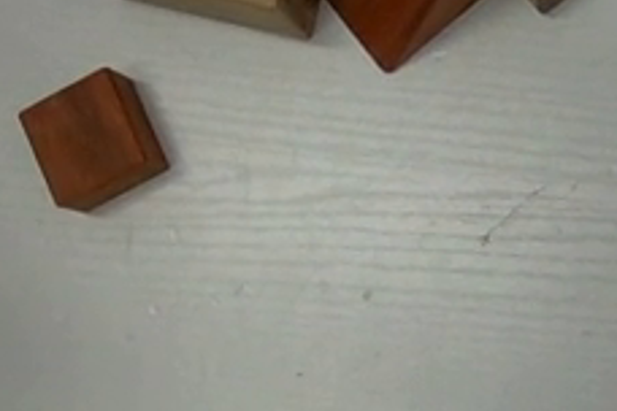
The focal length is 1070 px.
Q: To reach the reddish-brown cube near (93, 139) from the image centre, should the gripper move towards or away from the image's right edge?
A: away from
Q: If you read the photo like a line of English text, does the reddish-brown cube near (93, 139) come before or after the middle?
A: before
